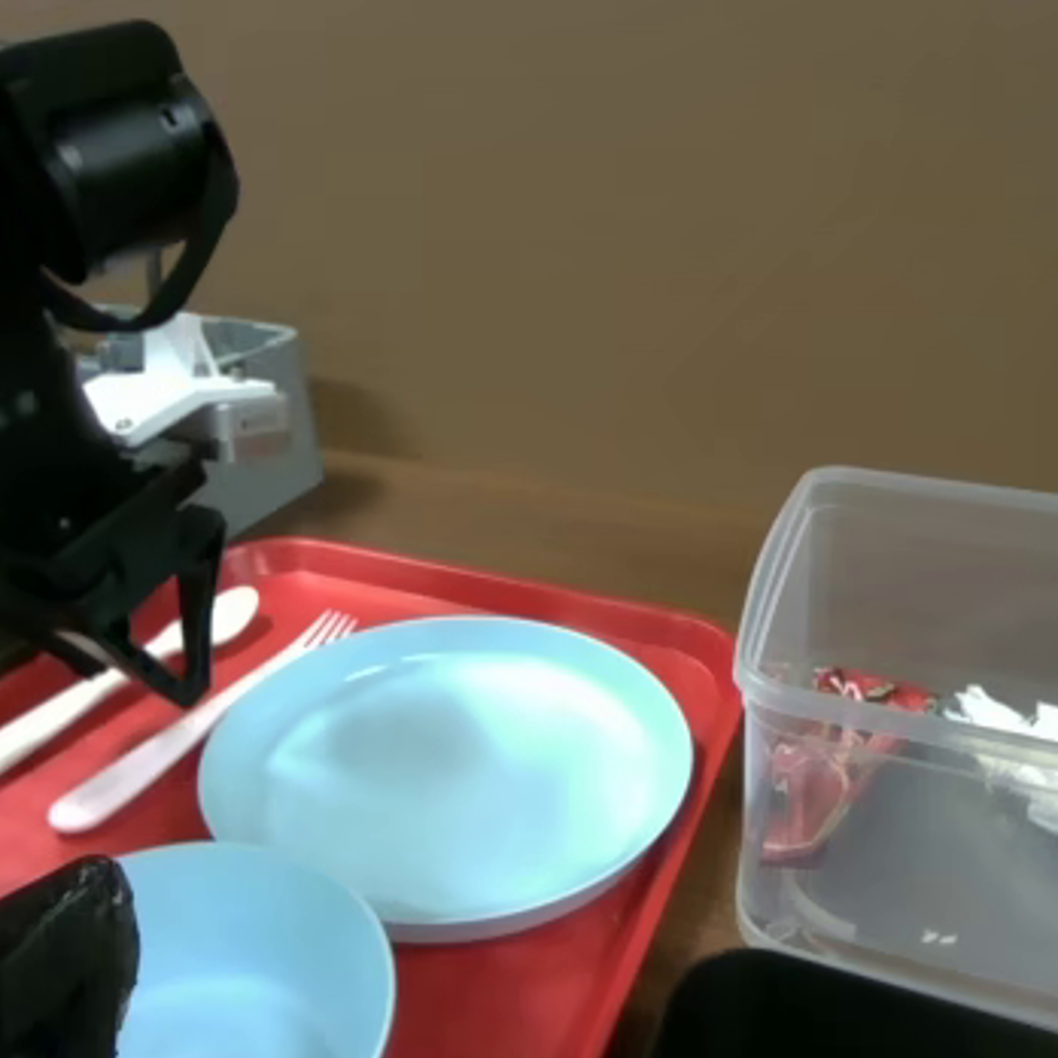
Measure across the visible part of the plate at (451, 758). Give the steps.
True size ≈ 17.9 cm
Edges: (202, 779), (688, 779)
Size in the image = 688 - 202 = 486 px
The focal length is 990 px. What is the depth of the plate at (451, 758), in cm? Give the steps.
Depth = focal length × true size / size in the image = 990 × 17.9 / 486 = 36.5 cm
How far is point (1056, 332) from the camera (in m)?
0.536
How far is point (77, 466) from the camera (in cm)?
29.4
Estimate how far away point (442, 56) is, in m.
0.582
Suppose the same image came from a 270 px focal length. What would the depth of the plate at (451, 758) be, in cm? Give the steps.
Depth = focal length × true size / size in the image = 270 × 17.9 / 486 = 9.9 cm
